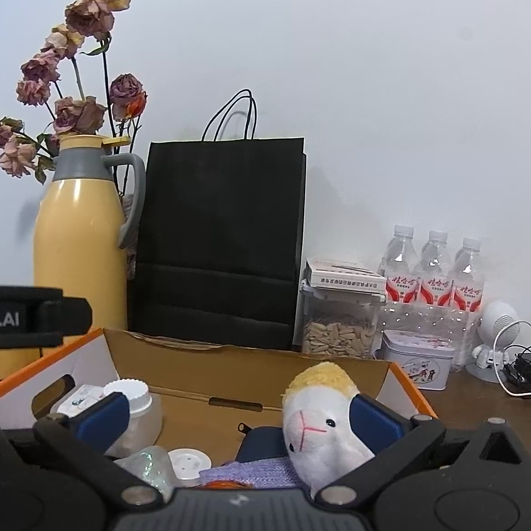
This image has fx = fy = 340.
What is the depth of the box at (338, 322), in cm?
46.2
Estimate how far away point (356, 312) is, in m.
0.427
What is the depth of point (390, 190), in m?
0.491
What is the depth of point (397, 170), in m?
0.480
